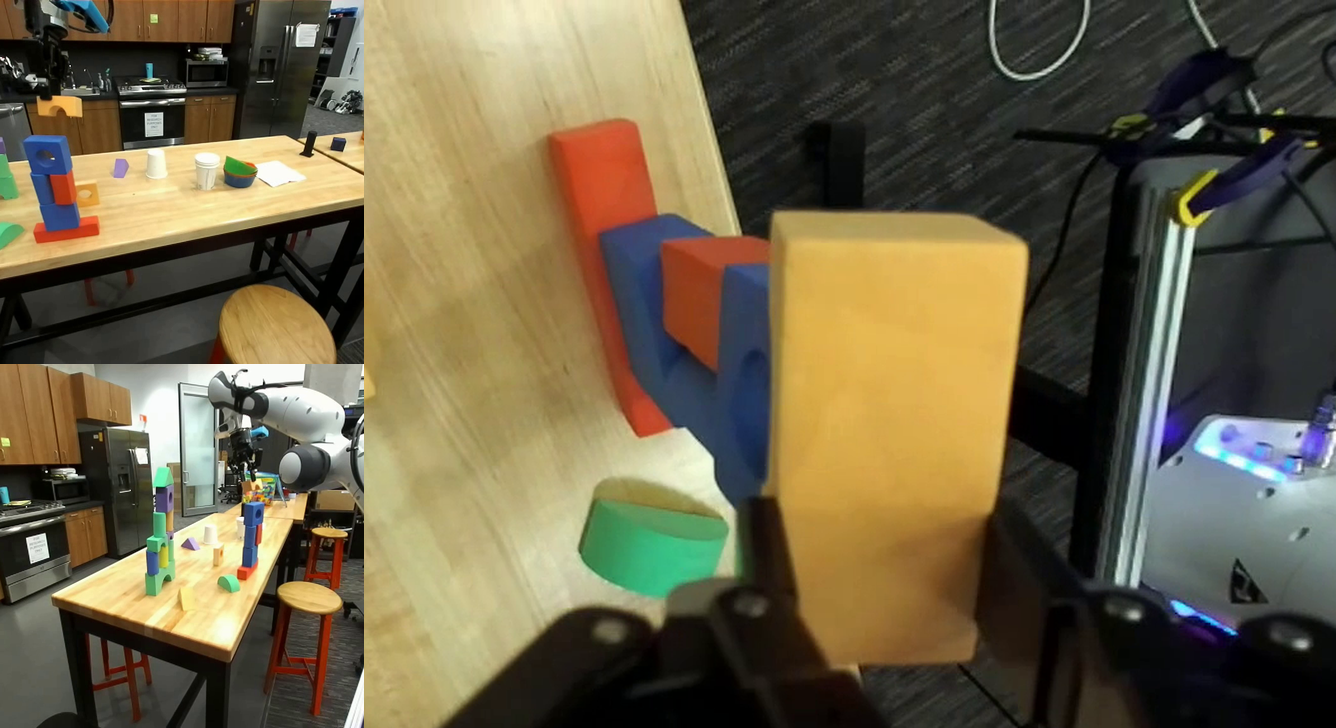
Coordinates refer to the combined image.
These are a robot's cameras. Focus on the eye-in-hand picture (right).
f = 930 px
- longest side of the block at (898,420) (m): 0.085
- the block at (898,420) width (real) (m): 0.042
